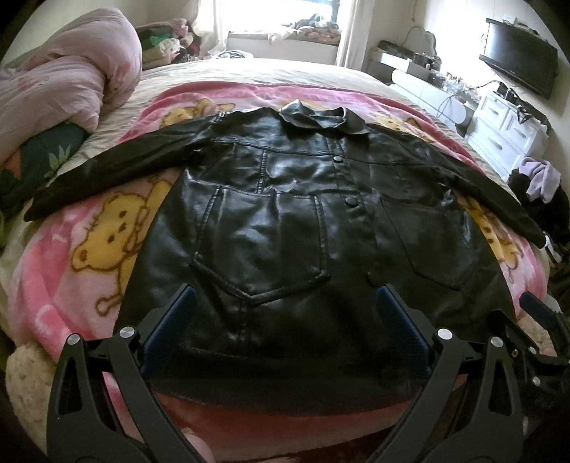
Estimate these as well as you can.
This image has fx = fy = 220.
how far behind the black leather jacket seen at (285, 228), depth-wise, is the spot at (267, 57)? Looks like 189cm.
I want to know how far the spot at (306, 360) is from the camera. Roughly 14cm from the viewpoint.
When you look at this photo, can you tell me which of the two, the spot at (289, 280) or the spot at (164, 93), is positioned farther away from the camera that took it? Looks like the spot at (164, 93).
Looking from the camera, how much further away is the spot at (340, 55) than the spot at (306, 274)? About 185cm.
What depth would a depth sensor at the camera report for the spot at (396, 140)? Somewhere near 41cm.
